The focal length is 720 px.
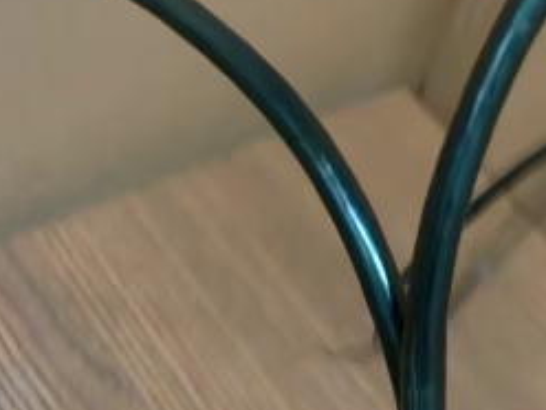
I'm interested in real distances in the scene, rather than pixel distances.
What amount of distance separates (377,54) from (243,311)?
0.655ft

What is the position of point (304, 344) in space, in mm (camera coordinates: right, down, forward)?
(17, 74, 380)

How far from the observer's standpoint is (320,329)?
386 millimetres

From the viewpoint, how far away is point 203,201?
0.436 meters

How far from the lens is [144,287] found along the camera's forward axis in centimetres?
39.6

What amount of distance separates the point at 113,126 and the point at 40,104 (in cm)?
4.1

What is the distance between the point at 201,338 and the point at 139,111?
126 mm

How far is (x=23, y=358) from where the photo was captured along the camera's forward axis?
368 millimetres

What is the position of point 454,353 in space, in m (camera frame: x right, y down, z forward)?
(0.099, 0.082, 0.381)

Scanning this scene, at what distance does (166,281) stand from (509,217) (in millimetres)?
214

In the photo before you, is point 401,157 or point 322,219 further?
point 401,157

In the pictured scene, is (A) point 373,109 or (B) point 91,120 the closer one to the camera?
(B) point 91,120

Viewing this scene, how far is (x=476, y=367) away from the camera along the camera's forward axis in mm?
376

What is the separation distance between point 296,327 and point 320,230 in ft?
0.223

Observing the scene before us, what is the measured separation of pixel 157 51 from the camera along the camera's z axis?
39.1cm

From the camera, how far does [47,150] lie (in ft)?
1.321

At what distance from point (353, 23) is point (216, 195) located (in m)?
0.134

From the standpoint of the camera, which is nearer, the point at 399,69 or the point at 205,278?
the point at 205,278

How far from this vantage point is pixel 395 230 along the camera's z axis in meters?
0.434

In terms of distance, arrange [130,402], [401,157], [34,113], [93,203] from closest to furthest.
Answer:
1. [130,402]
2. [34,113]
3. [93,203]
4. [401,157]

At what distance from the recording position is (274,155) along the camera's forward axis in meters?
0.464

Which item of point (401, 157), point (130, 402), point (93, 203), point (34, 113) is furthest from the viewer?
point (401, 157)

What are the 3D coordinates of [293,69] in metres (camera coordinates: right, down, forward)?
(0.015, -0.083, 0.455)
